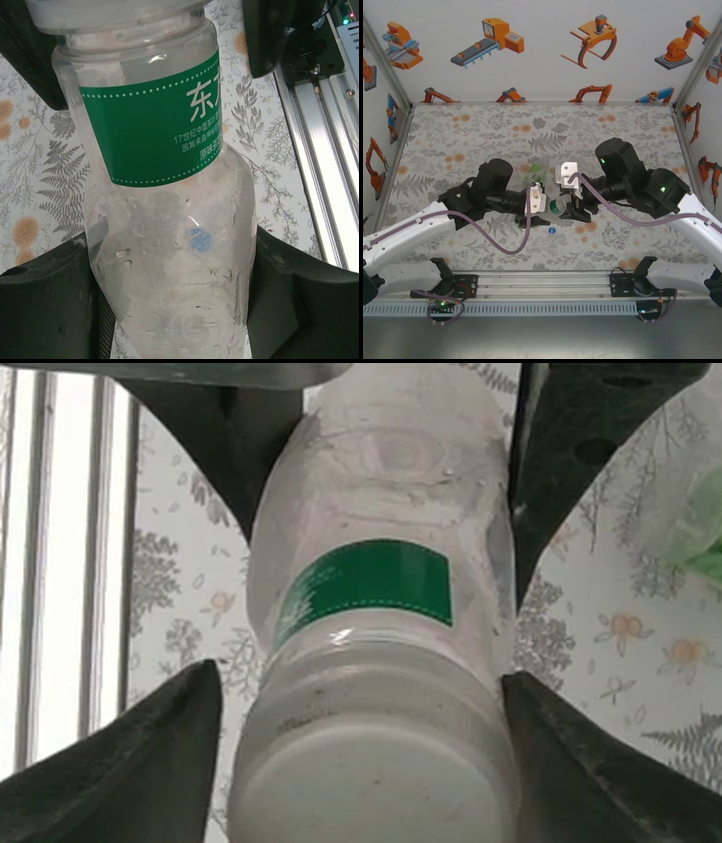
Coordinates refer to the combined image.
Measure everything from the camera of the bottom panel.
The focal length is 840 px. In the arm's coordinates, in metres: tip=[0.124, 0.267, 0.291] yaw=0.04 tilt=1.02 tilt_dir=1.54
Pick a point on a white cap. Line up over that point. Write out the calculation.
White cap: pixel (370, 818)
Going straight down, the gripper lands at: (355, 687)
Gap right in the picture ≈ -0.002 m
Gap up in the picture ≈ -0.017 m
Picture right, in the arm's axes = (cos(yaw), sin(yaw)) = (cos(0.04), sin(0.04)) = (0.999, 0.040)
Picture up, in the arm's axes = (-sin(yaw), cos(yaw)) = (-0.040, 0.999)
Move = gap right * picture right + gap up * picture up = -0.002 * (0.999, 0.040) + (-0.017) * (-0.040, 0.999) = (-0.001, -0.017) m
Goal = tip + move = (0.124, 0.267) + (-0.001, -0.017) = (0.123, 0.250) m
Length of the move = sqrt((-0.001)^2 + (-0.017)^2) = 0.017 m
Lined up before the move (within 0.02 m)? 0.017 < 0.02, so yes
